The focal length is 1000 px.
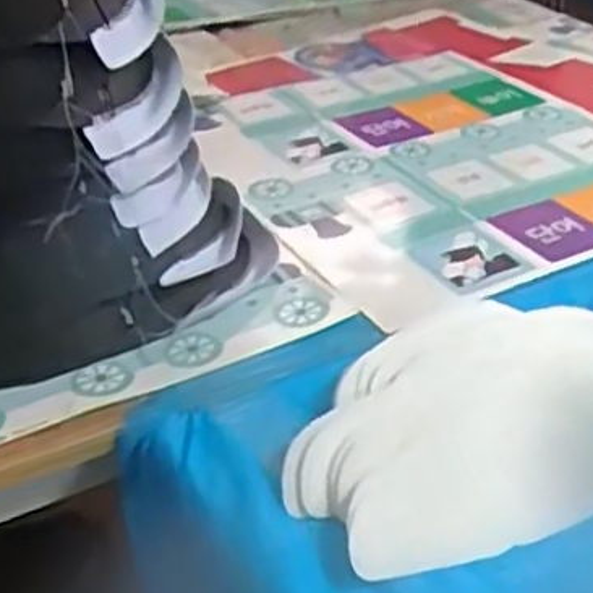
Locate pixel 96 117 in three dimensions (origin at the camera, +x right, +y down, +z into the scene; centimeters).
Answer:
(-12.5, -11.2, 63.7)

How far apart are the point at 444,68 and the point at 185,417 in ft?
2.29

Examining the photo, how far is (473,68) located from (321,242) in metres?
0.46

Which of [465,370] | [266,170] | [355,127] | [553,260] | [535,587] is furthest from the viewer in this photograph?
[355,127]

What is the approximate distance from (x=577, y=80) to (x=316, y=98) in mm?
318

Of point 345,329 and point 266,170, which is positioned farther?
point 266,170

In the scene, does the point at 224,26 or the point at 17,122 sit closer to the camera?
the point at 17,122

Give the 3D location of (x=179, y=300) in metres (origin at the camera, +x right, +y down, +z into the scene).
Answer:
(-0.085, 0.003, 0.737)

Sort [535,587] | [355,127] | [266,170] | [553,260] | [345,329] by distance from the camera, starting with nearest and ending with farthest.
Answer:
[535,587]
[345,329]
[553,260]
[266,170]
[355,127]

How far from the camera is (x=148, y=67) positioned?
69.1 cm

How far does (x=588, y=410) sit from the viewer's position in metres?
0.64

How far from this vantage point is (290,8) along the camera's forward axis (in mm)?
1378

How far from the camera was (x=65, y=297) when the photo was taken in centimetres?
67.3

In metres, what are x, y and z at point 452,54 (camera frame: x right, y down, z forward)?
(0.196, -0.303, 1.239)

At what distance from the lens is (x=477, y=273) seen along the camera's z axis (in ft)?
2.60

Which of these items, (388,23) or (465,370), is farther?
(388,23)

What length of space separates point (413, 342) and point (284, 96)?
1.716ft

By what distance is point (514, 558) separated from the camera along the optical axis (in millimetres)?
543

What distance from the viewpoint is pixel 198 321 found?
0.73 meters

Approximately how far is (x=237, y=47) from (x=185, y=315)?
627mm

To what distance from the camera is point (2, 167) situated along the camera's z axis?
1.942 feet

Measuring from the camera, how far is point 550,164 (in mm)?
950
